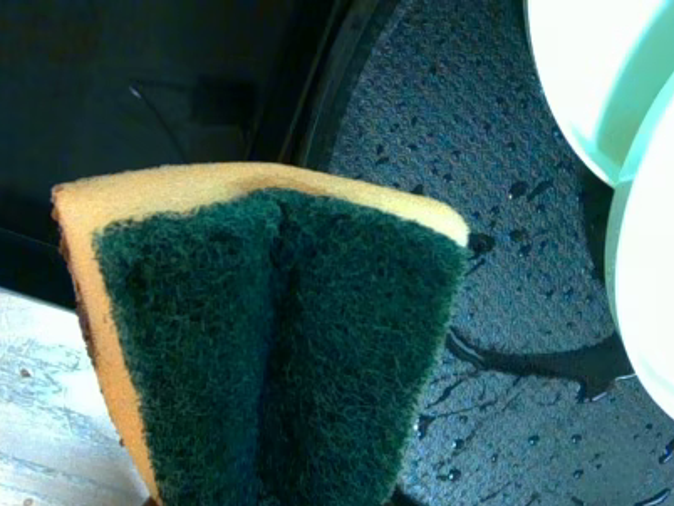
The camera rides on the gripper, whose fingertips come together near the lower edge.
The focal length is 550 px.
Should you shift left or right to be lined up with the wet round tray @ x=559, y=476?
right
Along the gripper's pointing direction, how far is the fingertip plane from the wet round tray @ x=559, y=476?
122 mm
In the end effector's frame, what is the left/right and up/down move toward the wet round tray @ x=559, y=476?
right 138 mm, down 113 mm
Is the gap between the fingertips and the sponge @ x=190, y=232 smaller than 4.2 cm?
no
